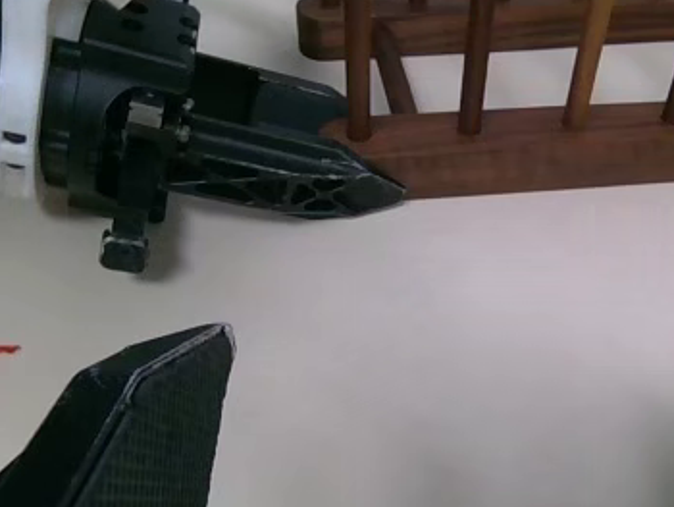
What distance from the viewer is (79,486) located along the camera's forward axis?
0.064 m

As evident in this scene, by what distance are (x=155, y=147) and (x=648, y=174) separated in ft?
0.544

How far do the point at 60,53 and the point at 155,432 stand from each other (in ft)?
0.510

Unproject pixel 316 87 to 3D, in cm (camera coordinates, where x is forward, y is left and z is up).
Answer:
(26.5, 0.6, 5.6)

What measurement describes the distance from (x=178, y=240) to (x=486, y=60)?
0.113 meters

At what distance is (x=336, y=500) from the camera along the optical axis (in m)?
0.183

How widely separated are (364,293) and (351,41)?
7.5cm

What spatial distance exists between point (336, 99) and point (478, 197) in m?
0.059

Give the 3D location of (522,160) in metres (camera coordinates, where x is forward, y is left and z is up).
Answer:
(0.254, -0.063, 0.031)

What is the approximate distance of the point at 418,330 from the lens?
0.220 m

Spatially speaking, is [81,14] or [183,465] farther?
[81,14]

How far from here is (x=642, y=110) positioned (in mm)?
263

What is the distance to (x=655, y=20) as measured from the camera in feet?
1.098

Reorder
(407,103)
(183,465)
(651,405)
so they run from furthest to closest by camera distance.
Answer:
(407,103) > (651,405) > (183,465)

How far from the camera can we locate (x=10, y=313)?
0.773 feet

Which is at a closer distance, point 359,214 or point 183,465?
point 183,465

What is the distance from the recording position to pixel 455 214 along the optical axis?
255 millimetres

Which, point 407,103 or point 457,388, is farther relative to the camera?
point 407,103

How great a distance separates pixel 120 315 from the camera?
23.3cm

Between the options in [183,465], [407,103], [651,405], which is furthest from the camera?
[407,103]

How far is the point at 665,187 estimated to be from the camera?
263mm

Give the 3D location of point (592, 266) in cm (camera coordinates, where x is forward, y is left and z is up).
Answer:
(23.4, -8.1, -0.4)
